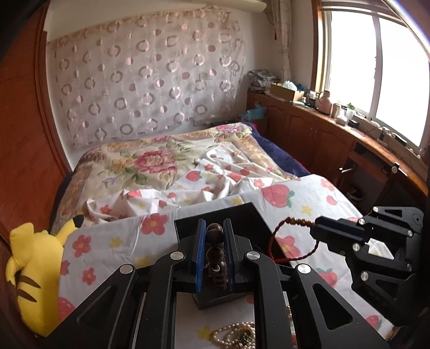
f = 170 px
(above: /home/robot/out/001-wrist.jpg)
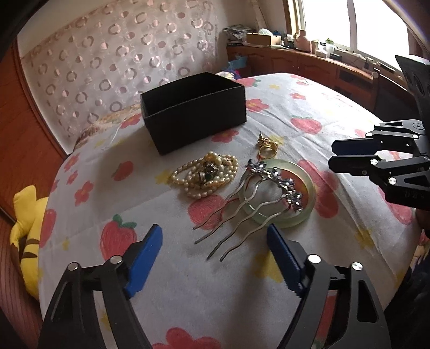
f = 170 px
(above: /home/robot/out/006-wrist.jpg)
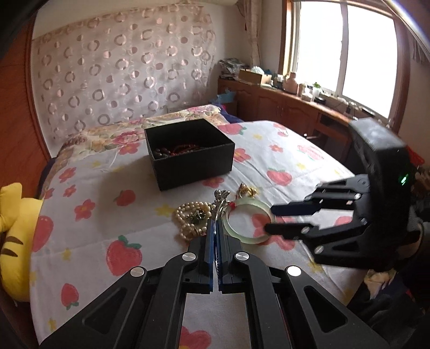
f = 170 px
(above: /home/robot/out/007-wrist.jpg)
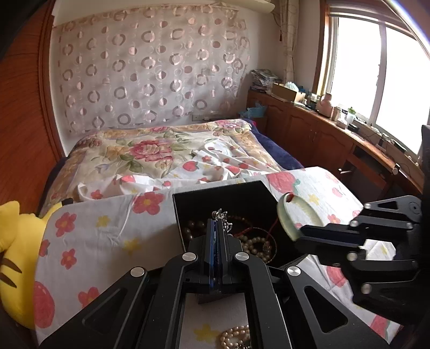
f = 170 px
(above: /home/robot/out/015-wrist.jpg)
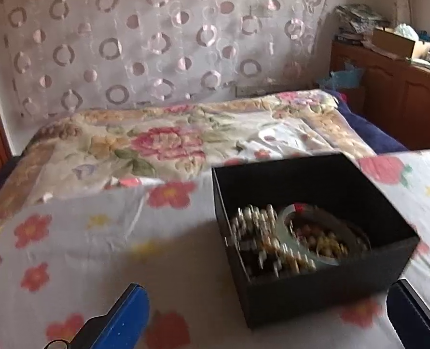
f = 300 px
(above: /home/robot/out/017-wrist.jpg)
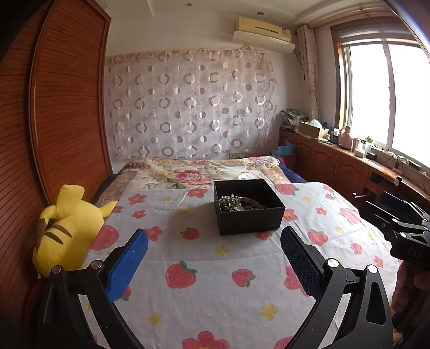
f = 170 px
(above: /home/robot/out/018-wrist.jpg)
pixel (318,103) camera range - 1.75 m
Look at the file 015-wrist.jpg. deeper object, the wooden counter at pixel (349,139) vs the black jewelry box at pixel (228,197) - the wooden counter
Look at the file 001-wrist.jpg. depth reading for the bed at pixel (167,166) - 0.92 m
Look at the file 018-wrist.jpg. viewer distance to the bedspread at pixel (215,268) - 0.24 m
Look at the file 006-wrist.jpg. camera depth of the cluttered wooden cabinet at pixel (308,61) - 0.93 m
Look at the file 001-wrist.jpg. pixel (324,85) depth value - 1.37 m
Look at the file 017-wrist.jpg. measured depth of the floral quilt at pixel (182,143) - 1.04 m
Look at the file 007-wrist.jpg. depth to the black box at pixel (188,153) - 0.22 m
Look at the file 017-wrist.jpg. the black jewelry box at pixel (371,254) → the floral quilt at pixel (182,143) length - 0.92 m
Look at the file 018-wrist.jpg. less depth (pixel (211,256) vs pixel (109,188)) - pixel (211,256)
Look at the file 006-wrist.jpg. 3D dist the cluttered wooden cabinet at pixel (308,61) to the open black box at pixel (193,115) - 1.43 m
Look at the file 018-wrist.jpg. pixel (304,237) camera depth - 0.29 m
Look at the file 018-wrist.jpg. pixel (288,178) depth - 1.20 m
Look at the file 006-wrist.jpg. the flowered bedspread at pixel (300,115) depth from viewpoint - 0.22 m
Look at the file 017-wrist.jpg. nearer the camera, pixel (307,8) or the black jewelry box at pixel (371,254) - the black jewelry box at pixel (371,254)
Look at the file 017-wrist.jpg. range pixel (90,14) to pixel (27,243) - 1.83 m
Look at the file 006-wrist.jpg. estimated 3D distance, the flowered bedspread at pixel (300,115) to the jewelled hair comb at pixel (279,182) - 0.16 m
